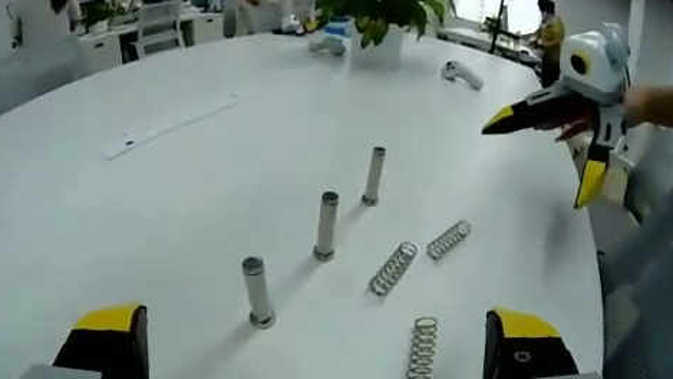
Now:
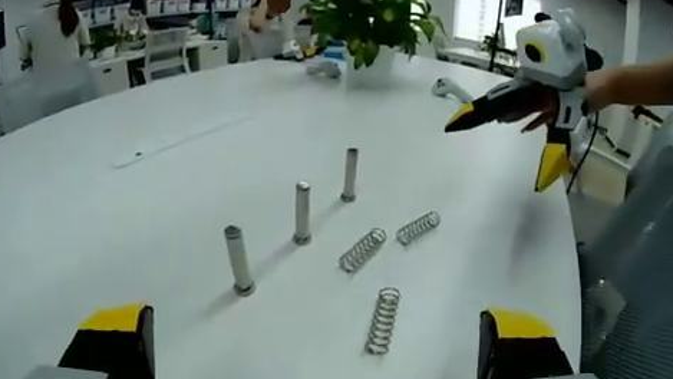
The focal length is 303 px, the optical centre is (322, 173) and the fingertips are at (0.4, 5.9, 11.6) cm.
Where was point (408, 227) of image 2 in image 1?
[438, 240]
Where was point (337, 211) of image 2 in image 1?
[359, 218]
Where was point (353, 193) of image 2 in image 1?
[376, 195]
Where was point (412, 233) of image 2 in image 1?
[443, 246]
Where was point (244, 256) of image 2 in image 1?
[264, 287]
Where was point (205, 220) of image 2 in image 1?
[210, 220]
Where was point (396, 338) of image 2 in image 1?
[434, 372]
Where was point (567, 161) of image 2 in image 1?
[603, 178]
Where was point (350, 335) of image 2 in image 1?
[387, 370]
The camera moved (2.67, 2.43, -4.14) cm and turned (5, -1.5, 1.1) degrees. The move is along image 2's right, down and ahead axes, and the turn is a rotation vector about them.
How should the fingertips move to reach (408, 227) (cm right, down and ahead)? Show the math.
Match in image 1: (438, 240)
Lens distortion: too large to triangulate
Depth by eye ≈ 27.1 cm
Right of the camera ≈ 8.0 cm
Down from the camera ≈ 5.0 cm
Offset = (right, down, depth) − fingertips = (8.0, 5.0, 27.1) − (0.4, 5.9, 11.6) = (7.6, -0.9, 15.5) cm
Between the fingers? no
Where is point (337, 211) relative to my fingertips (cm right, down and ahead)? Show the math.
Match in image 1: (359, 218)
Lens distortion: small
With the camera's turn undone = (359, 218) rotated by (-5, 1.5, -1.1) degrees = (369, 245)
Parallax in y = 245 − 211 = 34 px
Pixels from centre = 245 − 173 = 72 px
Depth = (focal length × move down − pixels from centre × move ahead) ÷ parallax = (303 × 2.43 − 72 × (-4.14)) ÷ 34 = (736.29 − (-298.08)) ÷ 34 = 1034.37 ÷ 34 = 30.4 cm
Right of the camera = (x − centre x) × depth ÷ focal length = (337 − 322) × 30.4 ÷ 303 = 1.5 cm
Down from the camera = (y − centre y) × depth ÷ focal length = (211 − 173) × 30.4 ÷ 303 = 3.8 cm
Offset = (right, down, depth) − fingertips = (1.5, 3.8, 30.4) − (0.4, 5.9, 11.6) = (1.1, -2.1, 18.8) cm
Between the fingers? no
